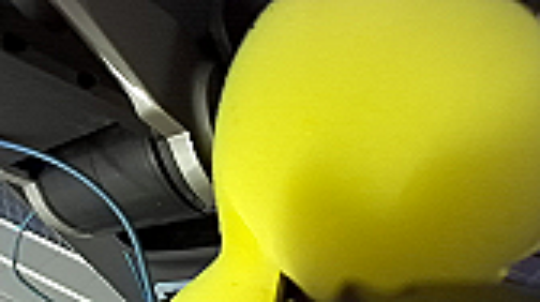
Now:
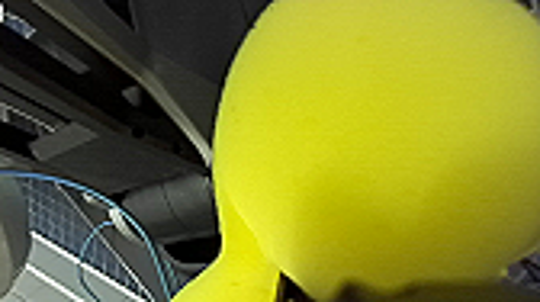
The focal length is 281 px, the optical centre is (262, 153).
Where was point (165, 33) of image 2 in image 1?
out of view
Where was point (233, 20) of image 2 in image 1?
out of view
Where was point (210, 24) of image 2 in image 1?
out of view
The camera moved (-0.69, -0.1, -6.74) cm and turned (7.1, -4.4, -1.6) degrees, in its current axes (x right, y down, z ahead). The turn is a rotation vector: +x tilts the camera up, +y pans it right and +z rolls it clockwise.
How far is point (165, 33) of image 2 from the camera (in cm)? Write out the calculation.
Same point in image 1: out of view, so can't triangulate
Estimated depth: about 38.3 cm
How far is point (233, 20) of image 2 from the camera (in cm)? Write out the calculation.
Same point in image 1: out of view, so can't triangulate
Estimated depth: about 33.5 cm
